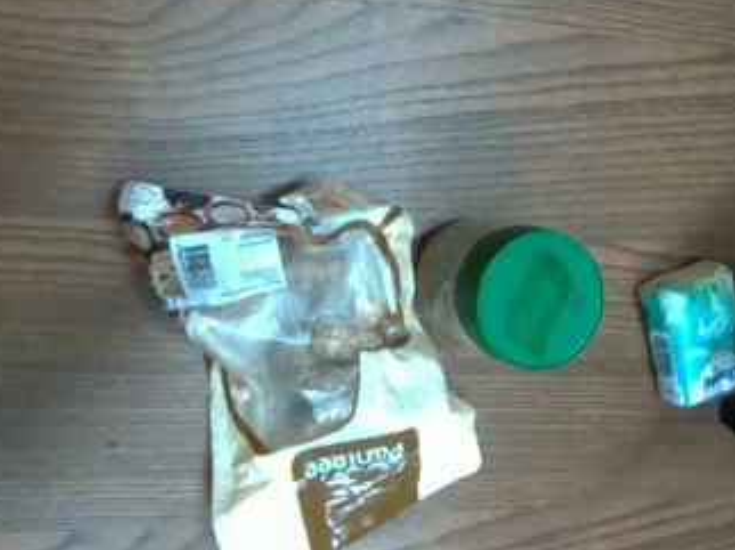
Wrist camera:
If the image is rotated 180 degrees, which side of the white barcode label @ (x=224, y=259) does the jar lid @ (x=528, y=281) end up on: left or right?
left

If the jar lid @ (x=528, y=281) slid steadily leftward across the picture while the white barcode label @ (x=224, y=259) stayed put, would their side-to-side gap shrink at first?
yes

